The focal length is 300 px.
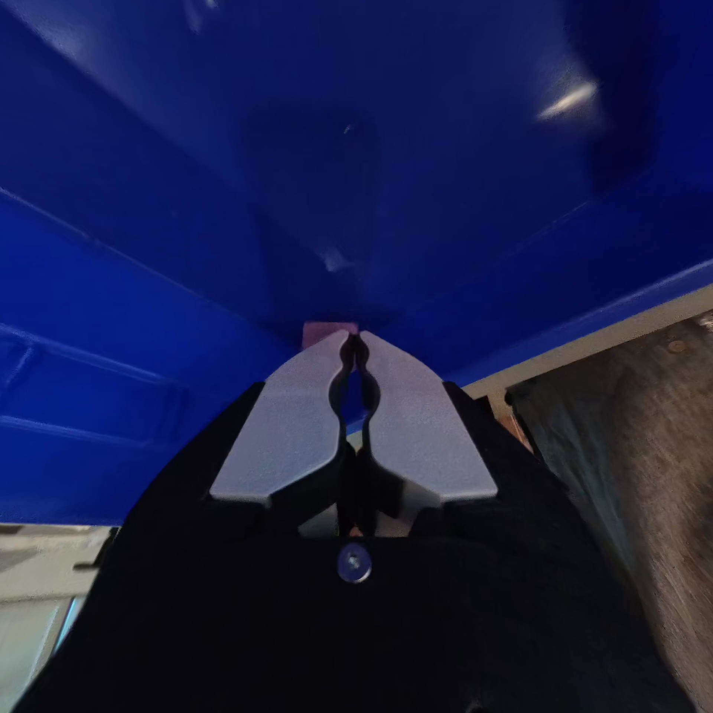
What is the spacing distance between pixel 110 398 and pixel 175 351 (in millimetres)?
31

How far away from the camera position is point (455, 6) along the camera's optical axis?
0.262 feet

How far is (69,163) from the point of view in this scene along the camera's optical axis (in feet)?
0.34

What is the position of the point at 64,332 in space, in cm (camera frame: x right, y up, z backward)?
(-10.2, 0.8, -10.5)

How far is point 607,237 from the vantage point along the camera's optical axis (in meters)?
0.12

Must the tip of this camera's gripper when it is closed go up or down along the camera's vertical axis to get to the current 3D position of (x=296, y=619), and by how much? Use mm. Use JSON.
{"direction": "down", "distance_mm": 48}

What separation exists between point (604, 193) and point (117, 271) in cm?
20.5

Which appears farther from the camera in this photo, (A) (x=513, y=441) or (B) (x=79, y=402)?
(B) (x=79, y=402)

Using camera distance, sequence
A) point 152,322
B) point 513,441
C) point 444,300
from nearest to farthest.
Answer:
point 513,441, point 152,322, point 444,300

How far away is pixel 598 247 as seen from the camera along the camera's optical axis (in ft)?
0.40

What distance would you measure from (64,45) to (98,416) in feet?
0.35

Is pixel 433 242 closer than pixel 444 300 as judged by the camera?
Yes

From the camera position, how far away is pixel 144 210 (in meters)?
0.12

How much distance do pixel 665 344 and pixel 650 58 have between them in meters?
0.27

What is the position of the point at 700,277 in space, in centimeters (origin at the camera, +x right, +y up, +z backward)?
(11.6, 2.7, -10.1)

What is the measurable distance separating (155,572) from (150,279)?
0.411 feet

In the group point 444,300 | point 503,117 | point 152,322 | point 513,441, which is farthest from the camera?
point 444,300

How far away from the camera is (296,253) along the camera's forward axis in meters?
0.14

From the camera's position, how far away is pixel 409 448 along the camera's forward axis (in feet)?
0.24

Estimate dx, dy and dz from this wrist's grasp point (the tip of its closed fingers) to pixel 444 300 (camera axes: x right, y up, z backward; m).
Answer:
(0.048, 0.020, -0.018)

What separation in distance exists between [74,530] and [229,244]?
44.48 inches

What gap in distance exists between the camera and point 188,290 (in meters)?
0.15

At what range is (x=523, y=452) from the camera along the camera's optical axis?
72mm

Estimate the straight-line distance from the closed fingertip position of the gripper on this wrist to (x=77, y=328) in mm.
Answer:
106

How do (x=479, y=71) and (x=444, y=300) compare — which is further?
(x=444, y=300)

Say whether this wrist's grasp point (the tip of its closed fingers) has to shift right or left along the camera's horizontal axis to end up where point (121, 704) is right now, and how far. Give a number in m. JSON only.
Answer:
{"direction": "left", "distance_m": 0.028}

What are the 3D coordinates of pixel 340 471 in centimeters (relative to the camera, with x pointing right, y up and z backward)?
(-0.4, -2.9, -7.6)
